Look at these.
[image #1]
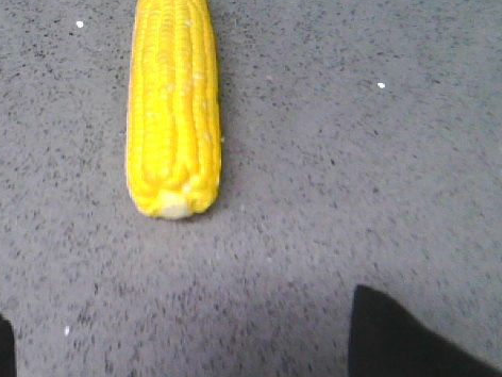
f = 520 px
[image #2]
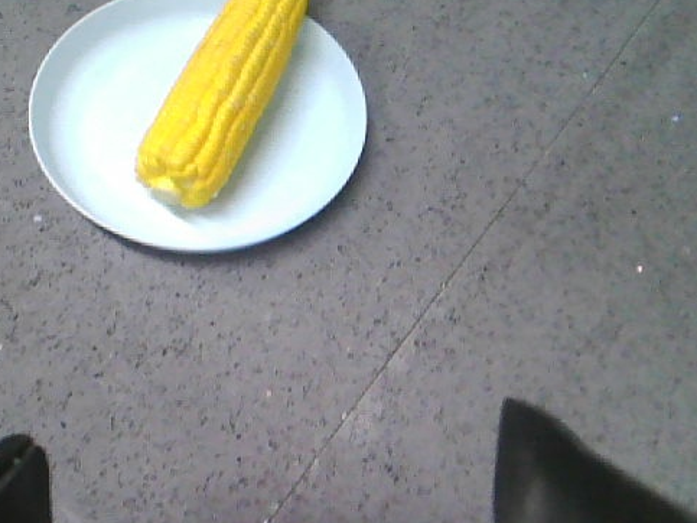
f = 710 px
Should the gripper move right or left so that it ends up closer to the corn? left
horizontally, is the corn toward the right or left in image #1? left
